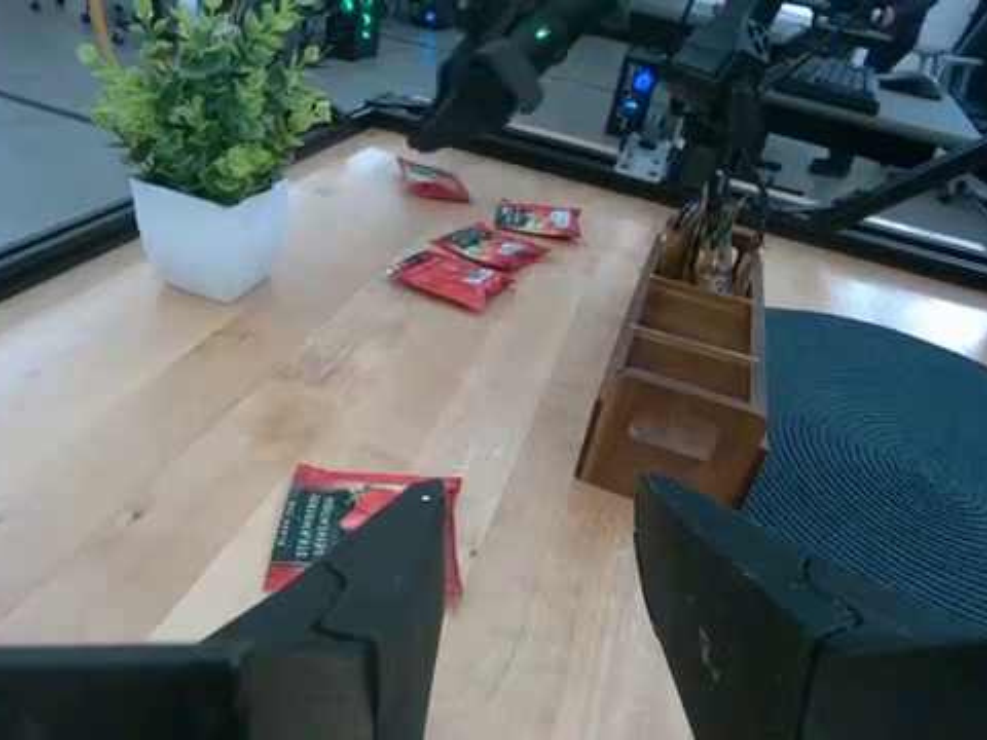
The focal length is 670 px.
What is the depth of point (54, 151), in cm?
266.3
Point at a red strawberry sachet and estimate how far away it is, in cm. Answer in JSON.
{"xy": [430, 181], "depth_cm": 62.1}
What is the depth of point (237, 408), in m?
0.34
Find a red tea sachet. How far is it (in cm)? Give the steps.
Pixel: (521, 216)
Edges: (496, 214), (577, 224)
Size in pixels = sqrt((577 - 496)^2 + (224 - 214)^2) = 82 px
Real size: about 7.5 cm
Depth = focal length * real size / size in pixels = 670 * 7.5 / 82 = 61.3 cm
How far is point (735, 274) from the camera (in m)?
0.43
